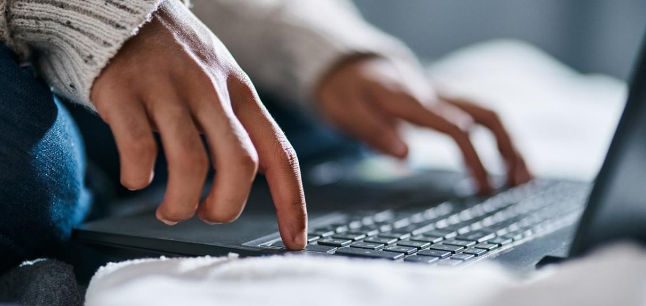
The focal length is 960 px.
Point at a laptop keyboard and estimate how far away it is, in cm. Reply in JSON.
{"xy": [454, 227], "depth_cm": 51.8}
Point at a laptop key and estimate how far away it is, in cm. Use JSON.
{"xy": [368, 253], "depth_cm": 44.1}
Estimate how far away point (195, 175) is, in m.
0.39
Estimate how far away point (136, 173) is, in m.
0.39
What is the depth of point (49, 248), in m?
0.47
